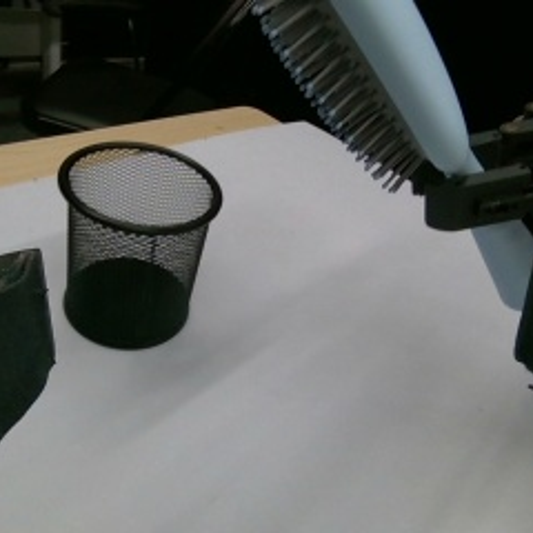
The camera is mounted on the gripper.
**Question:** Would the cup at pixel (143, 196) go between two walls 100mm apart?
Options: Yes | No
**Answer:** Yes

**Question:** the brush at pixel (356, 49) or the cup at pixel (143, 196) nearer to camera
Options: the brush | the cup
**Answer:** the brush

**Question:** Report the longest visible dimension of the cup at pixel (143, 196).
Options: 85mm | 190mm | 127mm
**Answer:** 127mm

